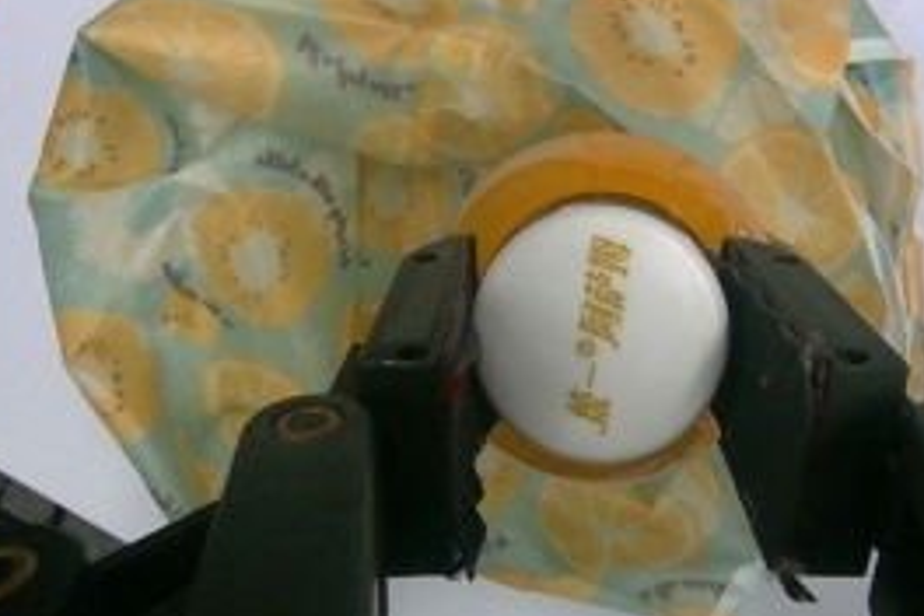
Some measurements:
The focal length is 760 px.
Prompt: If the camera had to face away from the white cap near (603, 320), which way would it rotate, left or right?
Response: Left.

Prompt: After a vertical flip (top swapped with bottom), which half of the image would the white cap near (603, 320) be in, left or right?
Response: Right.

